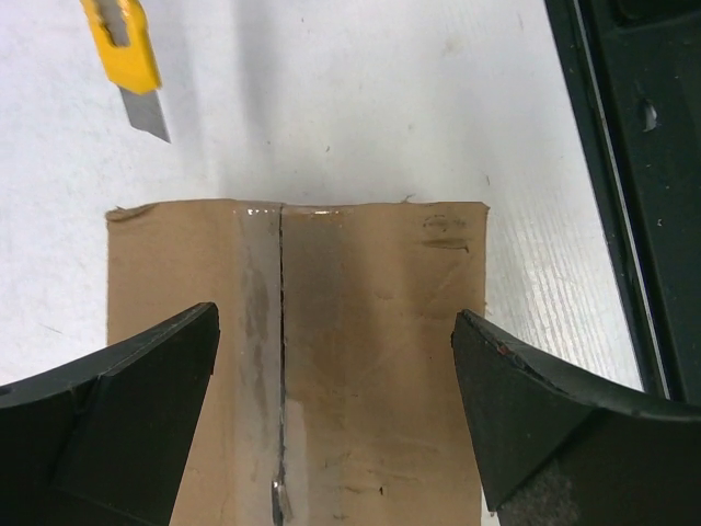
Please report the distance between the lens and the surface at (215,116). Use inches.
About 11.3 in from the camera.
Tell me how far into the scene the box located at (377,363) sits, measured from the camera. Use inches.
I'd say 6.5 in.
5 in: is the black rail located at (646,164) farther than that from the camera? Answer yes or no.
Yes.
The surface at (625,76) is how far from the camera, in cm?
Close to 24.6 cm.
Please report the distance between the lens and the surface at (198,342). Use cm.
It's 13.1 cm away.
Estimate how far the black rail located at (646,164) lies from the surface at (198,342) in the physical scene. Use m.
Around 0.257 m, point to point.
